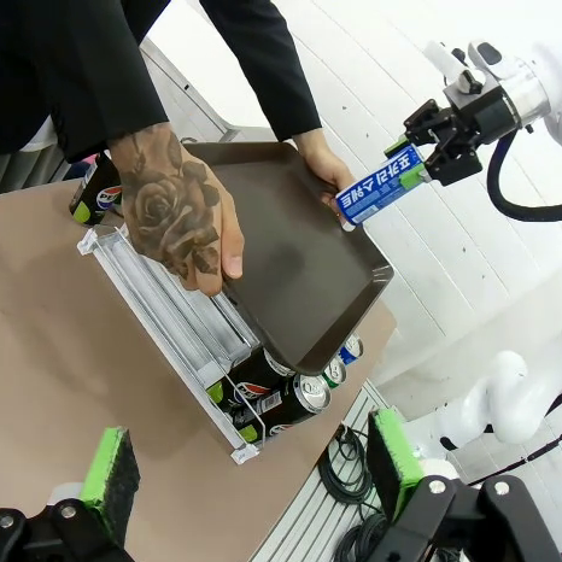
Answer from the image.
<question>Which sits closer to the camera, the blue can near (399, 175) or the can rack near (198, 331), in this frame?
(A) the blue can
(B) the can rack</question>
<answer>(A)</answer>
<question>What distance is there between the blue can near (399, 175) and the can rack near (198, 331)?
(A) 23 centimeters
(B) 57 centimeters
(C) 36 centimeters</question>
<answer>(C)</answer>
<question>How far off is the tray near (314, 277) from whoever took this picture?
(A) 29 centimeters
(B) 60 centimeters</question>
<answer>(B)</answer>
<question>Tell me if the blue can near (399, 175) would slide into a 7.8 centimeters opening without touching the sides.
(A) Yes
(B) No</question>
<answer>(A)</answer>
